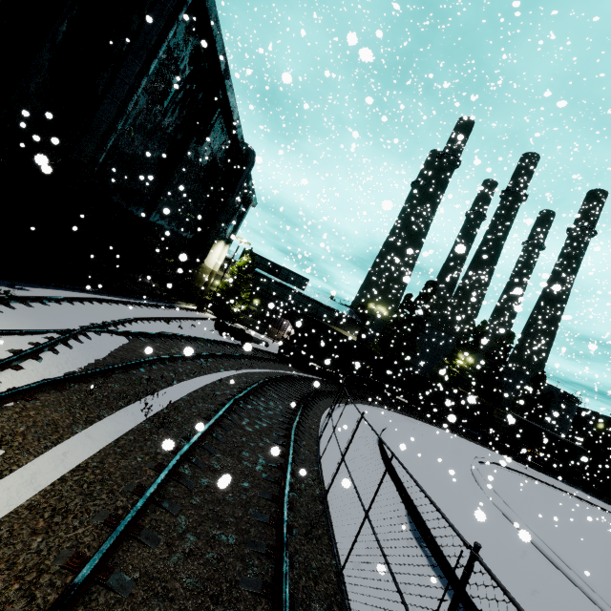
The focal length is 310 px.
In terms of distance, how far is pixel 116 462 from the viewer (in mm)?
4883

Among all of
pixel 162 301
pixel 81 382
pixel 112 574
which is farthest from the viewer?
pixel 162 301

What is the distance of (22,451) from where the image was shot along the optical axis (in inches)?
168

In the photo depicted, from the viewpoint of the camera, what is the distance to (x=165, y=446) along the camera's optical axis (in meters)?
4.16

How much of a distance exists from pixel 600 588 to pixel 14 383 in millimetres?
17398

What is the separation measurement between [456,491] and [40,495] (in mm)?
13407

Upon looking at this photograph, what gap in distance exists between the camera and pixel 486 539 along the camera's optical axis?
8.72 metres

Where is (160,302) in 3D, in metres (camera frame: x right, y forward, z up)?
(-12.63, 26.69, 0.29)

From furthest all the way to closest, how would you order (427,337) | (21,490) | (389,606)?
(427,337), (389,606), (21,490)

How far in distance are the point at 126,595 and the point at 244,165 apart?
98.6 feet

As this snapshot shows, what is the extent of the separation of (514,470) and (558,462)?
1570 cm

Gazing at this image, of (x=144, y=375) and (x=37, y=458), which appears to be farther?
(x=144, y=375)

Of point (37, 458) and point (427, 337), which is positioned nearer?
point (37, 458)

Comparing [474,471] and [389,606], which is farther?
[474,471]

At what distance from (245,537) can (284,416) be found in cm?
656

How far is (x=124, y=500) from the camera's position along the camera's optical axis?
13.5 ft

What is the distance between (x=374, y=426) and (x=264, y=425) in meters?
11.7

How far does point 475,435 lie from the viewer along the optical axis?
4356 centimetres

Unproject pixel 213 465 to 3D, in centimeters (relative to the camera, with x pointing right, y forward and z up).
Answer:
(-180, 597, -313)

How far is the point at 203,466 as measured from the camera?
578 cm

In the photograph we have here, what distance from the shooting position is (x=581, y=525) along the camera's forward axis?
18719mm

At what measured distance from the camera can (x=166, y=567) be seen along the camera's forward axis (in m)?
3.53

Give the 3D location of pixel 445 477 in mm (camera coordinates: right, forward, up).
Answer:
(6080, 13281, -7491)
